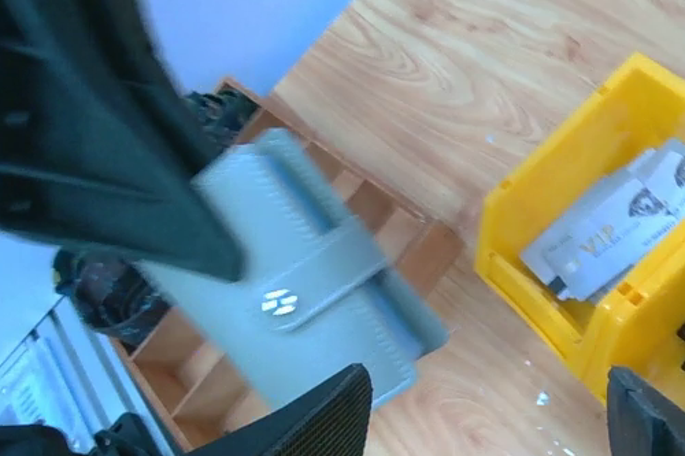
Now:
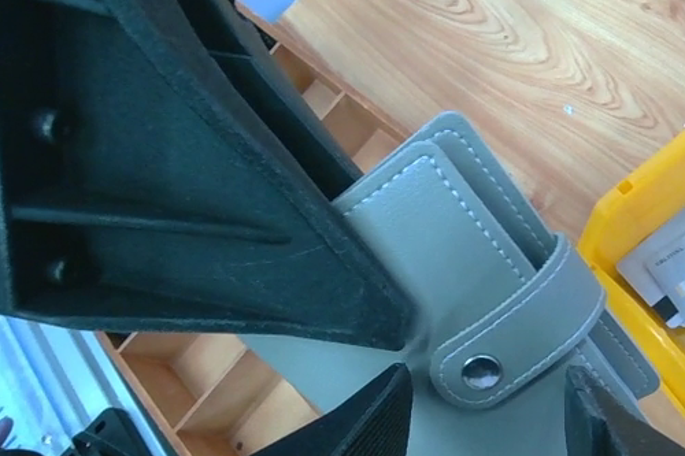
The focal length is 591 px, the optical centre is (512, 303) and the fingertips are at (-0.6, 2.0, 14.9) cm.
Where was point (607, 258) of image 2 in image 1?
[509, 248]
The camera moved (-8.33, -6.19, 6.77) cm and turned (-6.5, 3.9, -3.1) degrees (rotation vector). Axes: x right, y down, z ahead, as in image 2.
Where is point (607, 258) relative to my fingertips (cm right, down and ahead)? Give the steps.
Match in image 1: (509, 248)
Lens distortion: small
Without the rotation = (509, 248) rotated by (6.5, -3.9, 3.1) degrees = (473, 178)
Shift in x = 473 - 607 = -134 px
Pixels from centre = 473 - 512 = -39 px
Depth = (focal length * move right - pixels from centre * move ahead) / shift = (591 * (-8.33) - (-39) * 6.77) / (-134) = (-4923.03 - (-264.03)) / (-134) = -4659 / (-134) = 34.8 cm
Right of the camera = (x - centre x) * depth / focal length = (607 - 512) * 34.8 / 591 = 5.6 cm
Down from the camera = (y - centre y) * depth / focal length = (258 - 303) * 34.8 / 591 = -2.6 cm
Offset = (right, down, depth) - fingertips = (5.6, -2.6, 34.8) - (-0.6, 2.0, 14.9) = (6.2, -4.6, 19.9) cm
Between the fingers? no
